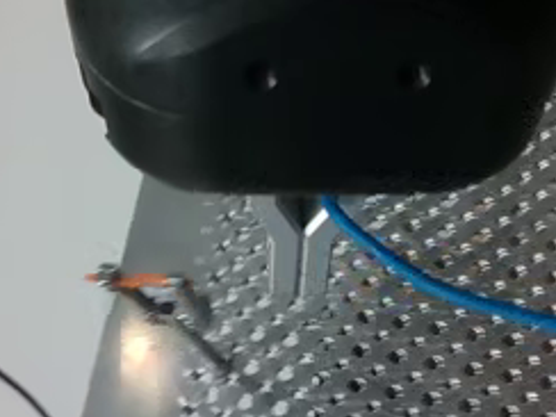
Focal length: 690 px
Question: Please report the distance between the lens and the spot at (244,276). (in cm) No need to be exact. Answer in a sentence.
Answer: The spot at (244,276) is at a depth of 41 centimeters.

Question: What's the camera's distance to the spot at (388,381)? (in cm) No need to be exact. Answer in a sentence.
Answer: Looking through the camera, the spot at (388,381) is about 38 centimeters away.

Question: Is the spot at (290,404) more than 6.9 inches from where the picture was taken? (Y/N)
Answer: Y

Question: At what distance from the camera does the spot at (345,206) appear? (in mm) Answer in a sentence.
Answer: In camera coordinates, the spot at (345,206) has a depth of 429 millimeters.

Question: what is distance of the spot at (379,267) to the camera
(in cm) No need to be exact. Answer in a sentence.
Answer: From where the picture was taken, the spot at (379,267) is about 41 centimeters away.

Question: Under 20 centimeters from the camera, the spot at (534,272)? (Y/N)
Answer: N

